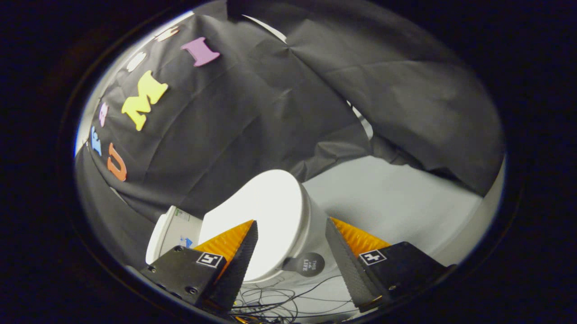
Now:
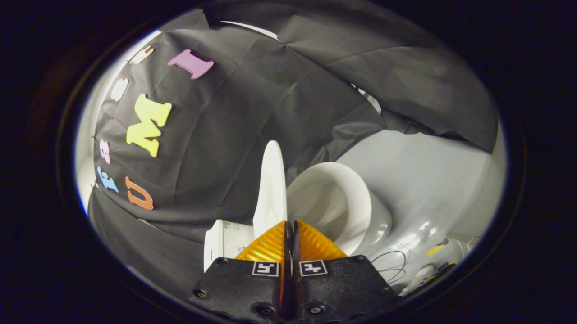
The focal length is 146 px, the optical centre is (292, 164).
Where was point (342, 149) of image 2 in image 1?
[321, 167]
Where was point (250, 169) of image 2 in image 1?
[222, 167]
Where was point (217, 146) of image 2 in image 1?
[196, 135]
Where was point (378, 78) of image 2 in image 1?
[373, 96]
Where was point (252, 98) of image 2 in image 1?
[242, 96]
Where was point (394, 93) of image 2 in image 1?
[387, 115]
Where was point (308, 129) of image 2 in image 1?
[289, 139]
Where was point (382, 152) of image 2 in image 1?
[358, 177]
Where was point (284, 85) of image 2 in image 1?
[277, 89]
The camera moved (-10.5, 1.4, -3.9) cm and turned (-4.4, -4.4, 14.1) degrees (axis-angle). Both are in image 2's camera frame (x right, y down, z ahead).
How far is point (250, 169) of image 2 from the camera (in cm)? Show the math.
Match in image 1: (222, 167)
Lens distortion: too large to triangulate
Estimated depth ≈ 96.1 cm
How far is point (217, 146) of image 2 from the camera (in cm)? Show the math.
Match in image 1: (196, 135)
Lens distortion: too large to triangulate
Estimated depth ≈ 79.8 cm
